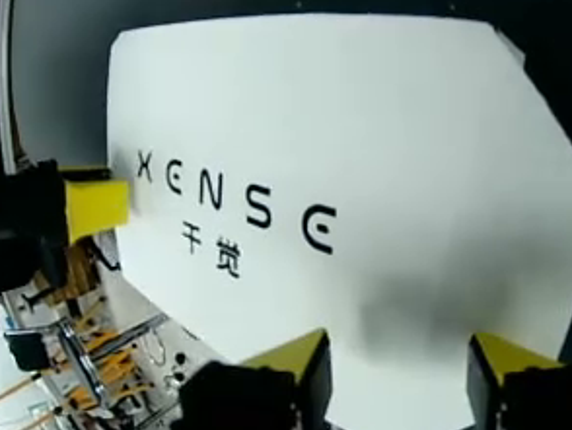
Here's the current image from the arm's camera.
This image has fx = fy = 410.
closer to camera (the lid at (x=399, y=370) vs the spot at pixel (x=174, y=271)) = the lid at (x=399, y=370)
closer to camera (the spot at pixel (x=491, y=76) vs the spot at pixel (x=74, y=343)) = the spot at pixel (x=491, y=76)
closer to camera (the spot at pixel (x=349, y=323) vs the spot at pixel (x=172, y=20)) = the spot at pixel (x=349, y=323)
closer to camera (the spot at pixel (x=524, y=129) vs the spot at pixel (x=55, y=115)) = the spot at pixel (x=524, y=129)
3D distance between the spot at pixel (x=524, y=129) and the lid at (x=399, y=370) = 3.5 in
